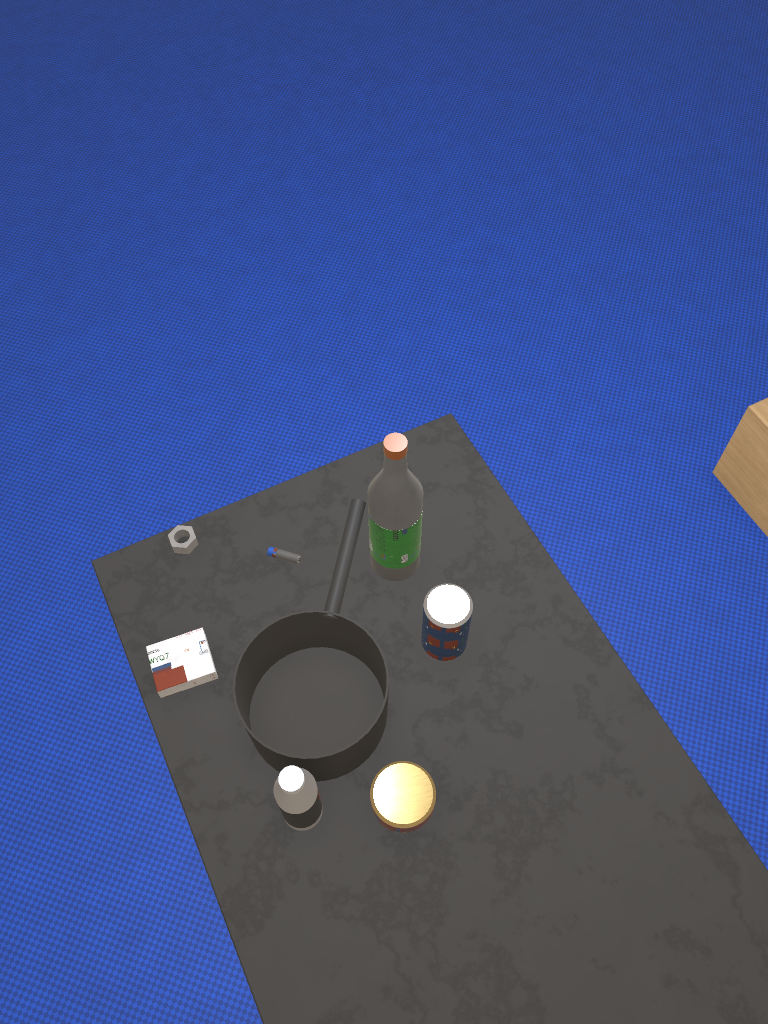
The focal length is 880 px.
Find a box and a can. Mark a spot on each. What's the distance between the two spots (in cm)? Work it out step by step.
Box: pixel (181, 662), depth ≈ 123.0 cm
Can: pixel (446, 621), depth ≈ 115.5 cm
Gap in the image plane ≈ 37.3 cm
Depth gap = 123.0 − 115.5 = 7.5 cm
Straight-line distance = √(gap in the image plane² + depth gap²) = √(37.3² + 7.5²) = 38.0 cm
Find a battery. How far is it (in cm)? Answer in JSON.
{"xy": [284, 555], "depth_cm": 133.4}
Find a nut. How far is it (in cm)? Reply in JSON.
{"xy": [178, 535], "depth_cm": 136.0}
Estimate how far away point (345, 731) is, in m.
1.20
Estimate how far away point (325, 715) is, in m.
1.21
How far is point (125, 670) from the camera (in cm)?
202.1
